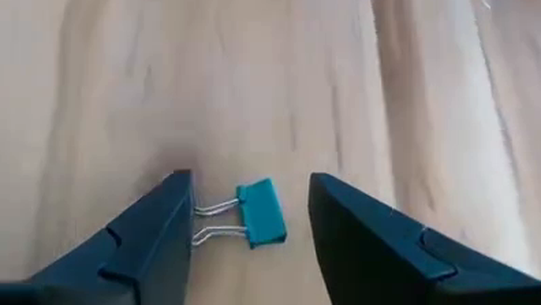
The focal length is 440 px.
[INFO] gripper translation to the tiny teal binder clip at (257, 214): left: 0.0 inches / down: 0.2 inches / back: 0.1 inches
